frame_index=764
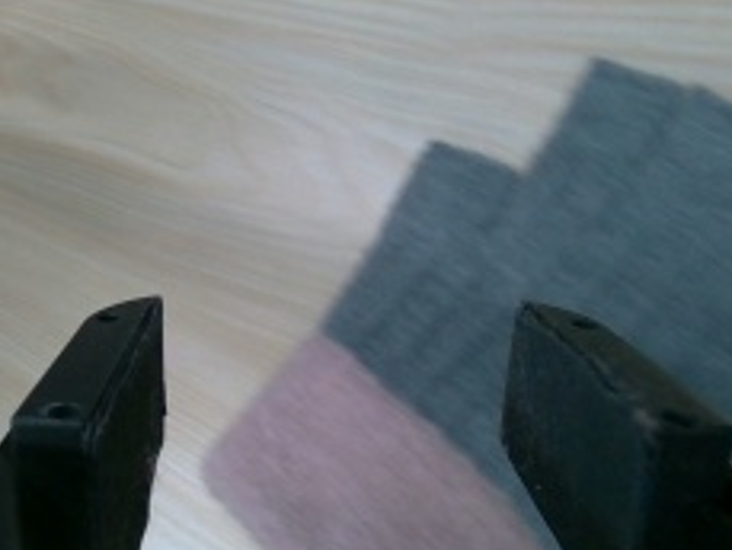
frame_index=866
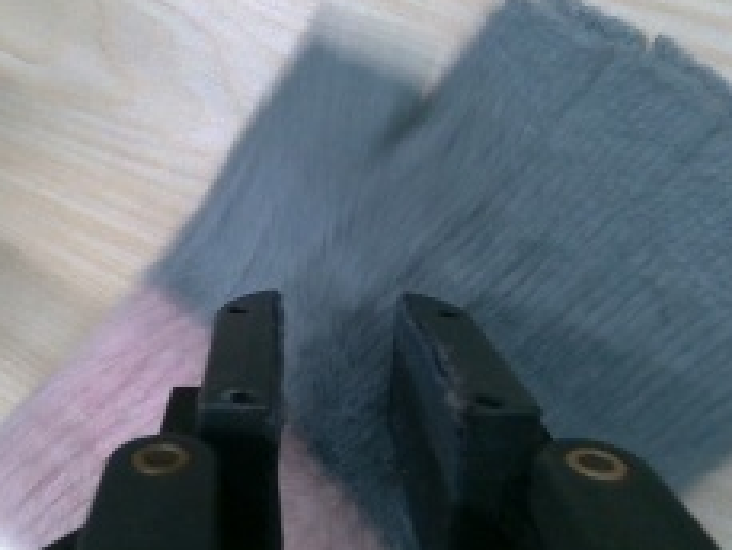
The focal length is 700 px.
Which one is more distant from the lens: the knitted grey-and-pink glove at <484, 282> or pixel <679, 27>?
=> Pixel <679, 27>
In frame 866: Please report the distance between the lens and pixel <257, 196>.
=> 163 mm
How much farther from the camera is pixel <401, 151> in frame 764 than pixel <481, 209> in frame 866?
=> 75 mm
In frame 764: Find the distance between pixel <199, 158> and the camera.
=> 241 mm
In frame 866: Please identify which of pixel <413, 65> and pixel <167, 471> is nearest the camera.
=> Pixel <167, 471>
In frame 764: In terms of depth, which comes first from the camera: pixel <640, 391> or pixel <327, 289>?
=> Pixel <640, 391>
